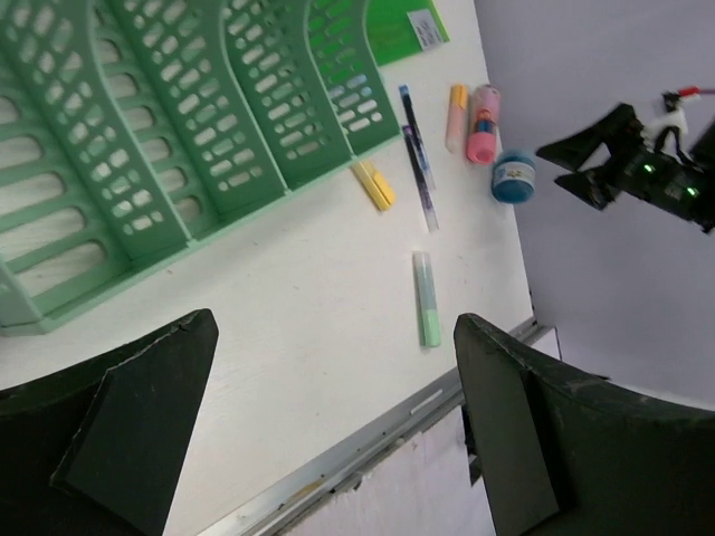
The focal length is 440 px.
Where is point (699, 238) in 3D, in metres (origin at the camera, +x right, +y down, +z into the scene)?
(0.563, -0.055, 0.696)

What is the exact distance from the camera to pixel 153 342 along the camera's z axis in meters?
0.110

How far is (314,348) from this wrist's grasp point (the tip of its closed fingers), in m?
0.271

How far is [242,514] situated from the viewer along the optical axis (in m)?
0.341

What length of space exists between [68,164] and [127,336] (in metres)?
0.116

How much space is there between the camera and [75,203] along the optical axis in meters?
0.275

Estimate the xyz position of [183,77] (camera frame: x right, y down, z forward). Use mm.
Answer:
(-116, -137, 306)

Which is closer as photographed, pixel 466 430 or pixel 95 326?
pixel 95 326

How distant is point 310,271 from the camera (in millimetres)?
421

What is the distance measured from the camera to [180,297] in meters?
0.324

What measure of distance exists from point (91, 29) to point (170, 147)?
12.7 centimetres

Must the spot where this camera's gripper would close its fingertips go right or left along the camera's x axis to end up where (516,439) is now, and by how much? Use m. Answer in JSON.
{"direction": "right", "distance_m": 0.042}

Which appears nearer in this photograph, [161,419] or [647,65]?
[161,419]

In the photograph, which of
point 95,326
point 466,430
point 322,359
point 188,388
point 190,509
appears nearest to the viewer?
point 188,388

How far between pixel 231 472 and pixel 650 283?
752 mm

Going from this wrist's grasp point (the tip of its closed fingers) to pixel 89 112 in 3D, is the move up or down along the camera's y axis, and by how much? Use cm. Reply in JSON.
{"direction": "up", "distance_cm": 10.3}

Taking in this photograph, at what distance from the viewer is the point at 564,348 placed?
2.841 feet

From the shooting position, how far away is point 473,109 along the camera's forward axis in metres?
0.701

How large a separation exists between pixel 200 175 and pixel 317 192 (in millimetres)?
132

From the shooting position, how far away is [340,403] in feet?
1.412

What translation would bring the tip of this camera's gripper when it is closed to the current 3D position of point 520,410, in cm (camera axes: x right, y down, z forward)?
(4.2, 1.3, -5.6)

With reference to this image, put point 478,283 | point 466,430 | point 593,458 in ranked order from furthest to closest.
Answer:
1. point 478,283
2. point 466,430
3. point 593,458

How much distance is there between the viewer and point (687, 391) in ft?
2.447

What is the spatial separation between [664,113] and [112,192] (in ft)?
2.183

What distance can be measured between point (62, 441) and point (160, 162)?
285 mm

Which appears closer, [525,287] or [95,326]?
[95,326]

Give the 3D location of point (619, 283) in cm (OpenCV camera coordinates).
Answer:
(48.6, 1.9, 78.2)
